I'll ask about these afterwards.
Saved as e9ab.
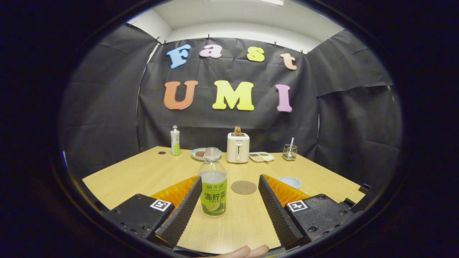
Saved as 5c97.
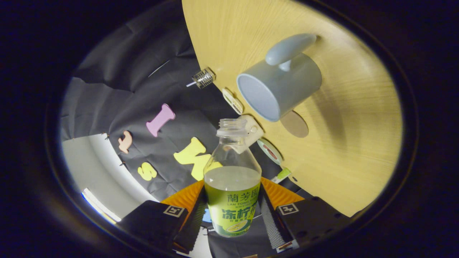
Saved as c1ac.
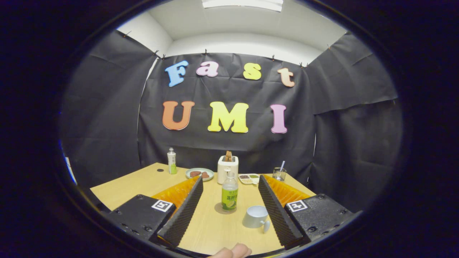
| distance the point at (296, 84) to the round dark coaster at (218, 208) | 1.368 m |
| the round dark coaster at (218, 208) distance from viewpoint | 0.373 m |
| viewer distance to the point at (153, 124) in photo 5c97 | 0.782 m |
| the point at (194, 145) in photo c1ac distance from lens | 0.929 m |
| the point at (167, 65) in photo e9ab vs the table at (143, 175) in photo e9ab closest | the table at (143, 175) in photo e9ab |
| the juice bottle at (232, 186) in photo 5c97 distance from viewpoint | 0.090 m |
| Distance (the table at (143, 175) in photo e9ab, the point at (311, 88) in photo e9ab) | 1.536 m |
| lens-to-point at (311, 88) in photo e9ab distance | 0.936 m |
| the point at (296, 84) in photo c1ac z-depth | 1.017 m |
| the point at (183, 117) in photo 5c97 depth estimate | 0.780 m |
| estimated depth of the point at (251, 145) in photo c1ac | 0.953 m |
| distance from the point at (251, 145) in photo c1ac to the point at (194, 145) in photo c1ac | 0.476 m |
